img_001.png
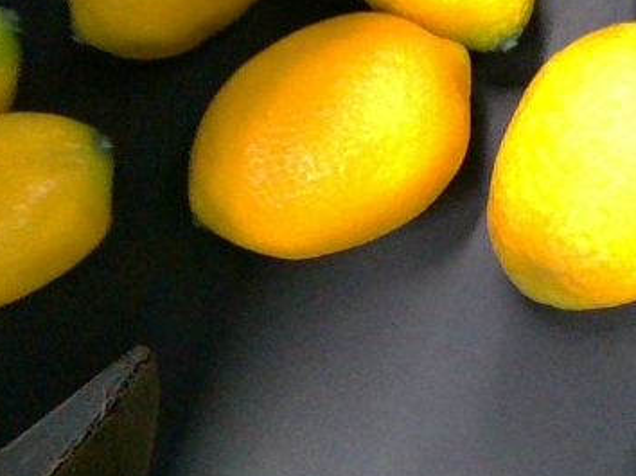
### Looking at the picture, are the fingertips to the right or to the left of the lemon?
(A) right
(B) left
B

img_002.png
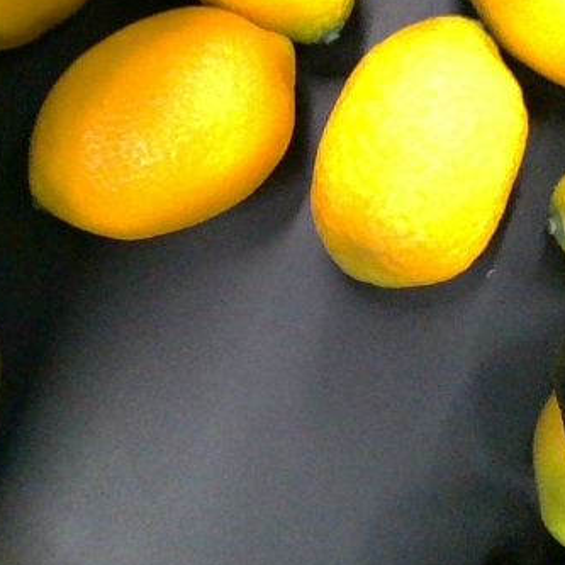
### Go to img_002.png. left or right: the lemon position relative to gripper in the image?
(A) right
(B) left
A

